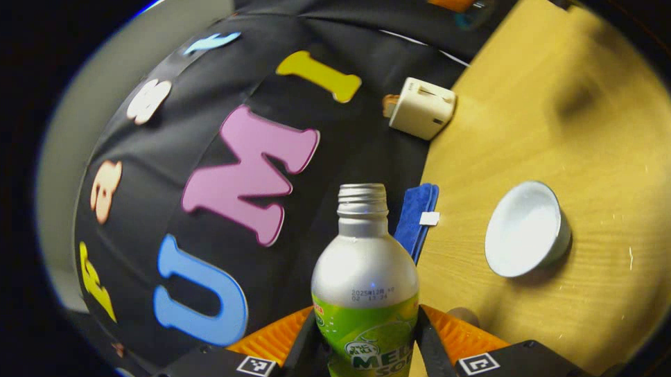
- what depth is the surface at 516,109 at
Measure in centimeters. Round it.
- Approximately 23 cm.
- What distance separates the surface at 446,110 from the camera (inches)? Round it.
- Approximately 19 in.
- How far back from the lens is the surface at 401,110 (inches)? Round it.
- Approximately 21 in.
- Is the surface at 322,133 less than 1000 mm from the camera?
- Yes.
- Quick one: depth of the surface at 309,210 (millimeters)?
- Approximately 489 mm.
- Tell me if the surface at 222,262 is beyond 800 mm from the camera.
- No.
